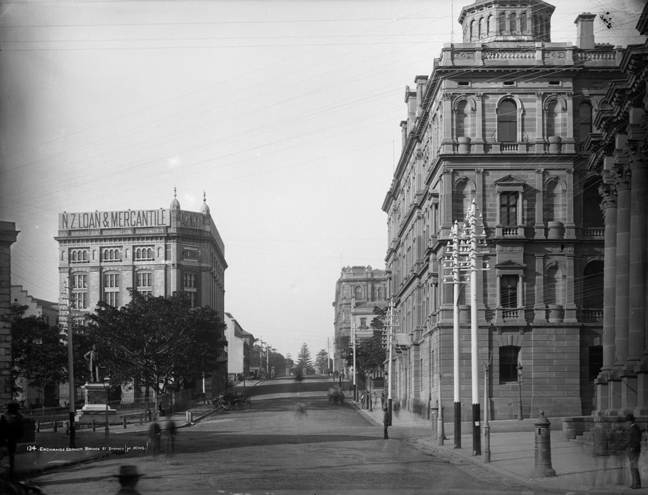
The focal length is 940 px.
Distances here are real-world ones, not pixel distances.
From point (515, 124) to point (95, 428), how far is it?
99.3 ft

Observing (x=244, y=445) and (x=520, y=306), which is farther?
(x=520, y=306)

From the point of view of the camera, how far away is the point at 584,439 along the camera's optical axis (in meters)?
36.6

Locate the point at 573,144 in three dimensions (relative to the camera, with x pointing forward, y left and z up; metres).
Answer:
(56.06, -14.88, 6.17)

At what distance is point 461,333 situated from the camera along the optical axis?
55.3 meters

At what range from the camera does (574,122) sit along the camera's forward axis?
185 feet

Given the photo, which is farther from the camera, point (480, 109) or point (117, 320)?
point (117, 320)

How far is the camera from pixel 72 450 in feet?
119

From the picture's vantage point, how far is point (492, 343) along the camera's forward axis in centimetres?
5562

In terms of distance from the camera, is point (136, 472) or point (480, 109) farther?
point (480, 109)

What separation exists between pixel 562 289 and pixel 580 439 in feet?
62.2

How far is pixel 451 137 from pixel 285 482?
1419 inches

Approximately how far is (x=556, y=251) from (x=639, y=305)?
19794 mm

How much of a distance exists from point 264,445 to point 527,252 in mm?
24046

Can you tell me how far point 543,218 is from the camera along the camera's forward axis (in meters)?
56.6

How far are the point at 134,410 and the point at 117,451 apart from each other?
3725 centimetres

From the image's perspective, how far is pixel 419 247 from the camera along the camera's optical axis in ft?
226

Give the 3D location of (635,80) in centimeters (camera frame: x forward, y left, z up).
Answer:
(3603, -1193, 641)

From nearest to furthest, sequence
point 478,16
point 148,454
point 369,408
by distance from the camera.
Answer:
point 148,454 → point 478,16 → point 369,408

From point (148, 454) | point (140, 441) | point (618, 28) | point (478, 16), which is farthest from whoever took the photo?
point (478, 16)

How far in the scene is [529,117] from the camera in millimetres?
56188

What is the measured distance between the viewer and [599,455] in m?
30.5

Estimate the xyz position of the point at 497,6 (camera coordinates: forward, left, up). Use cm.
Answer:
(6131, -1131, 1570)
